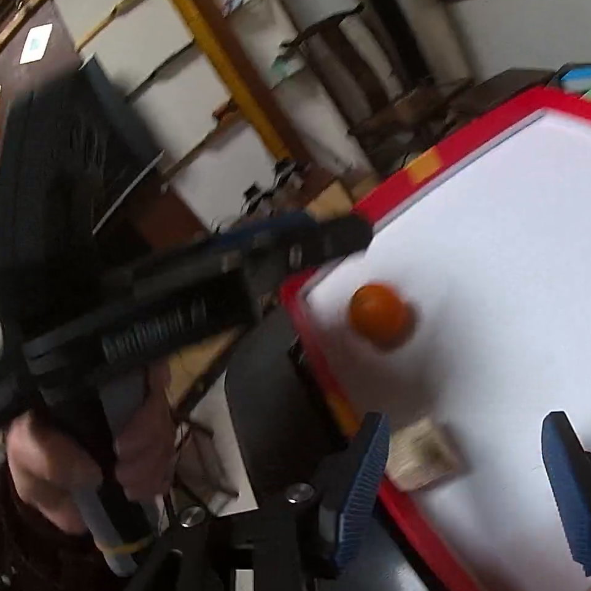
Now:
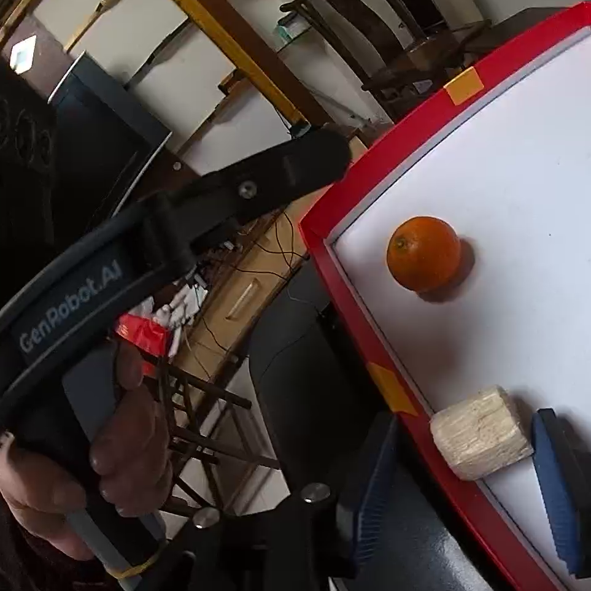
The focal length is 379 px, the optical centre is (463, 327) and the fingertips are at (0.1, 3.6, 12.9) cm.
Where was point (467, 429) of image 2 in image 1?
[404, 449]
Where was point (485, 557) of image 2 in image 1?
[422, 562]
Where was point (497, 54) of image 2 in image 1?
[458, 135]
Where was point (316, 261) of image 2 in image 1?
[289, 308]
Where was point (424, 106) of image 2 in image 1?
[390, 181]
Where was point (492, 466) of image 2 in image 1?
[422, 481]
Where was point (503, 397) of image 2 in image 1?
[434, 425]
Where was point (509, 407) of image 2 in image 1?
[438, 433]
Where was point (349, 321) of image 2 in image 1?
[313, 360]
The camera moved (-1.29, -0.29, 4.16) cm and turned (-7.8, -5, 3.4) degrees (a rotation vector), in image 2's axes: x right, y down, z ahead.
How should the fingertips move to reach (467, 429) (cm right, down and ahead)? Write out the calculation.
Match in image 1: (404, 449)
Lens distortion: too large to triangulate
Depth by eye ≈ 11.1 cm
Right of the camera = (x - centre x) * depth / focal length = (467 - 463) * 11.1 / 379 = 0.1 cm
Down from the camera = (y - centre y) * depth / focal length = (429 - 327) * 11.1 / 379 = 3.0 cm
From the fingertips = (right, down, depth) - fingertips = (0.1, 3.0, 11.1) - (0.1, 3.6, 12.9) = (0.0, -0.6, -1.8) cm
Between the fingers? maybe
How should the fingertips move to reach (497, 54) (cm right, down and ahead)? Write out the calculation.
Match in image 1: (458, 135)
Lens distortion: too large to triangulate
Depth by eye ≈ 19.1 cm
Right of the camera ≈ 2.1 cm
Down from the camera ≈ -17.0 cm
From the fingertips = (right, down, depth) - fingertips = (2.1, -17.0, 19.1) - (0.1, 3.6, 12.9) = (2.0, -20.6, 6.2) cm
Between the fingers? no
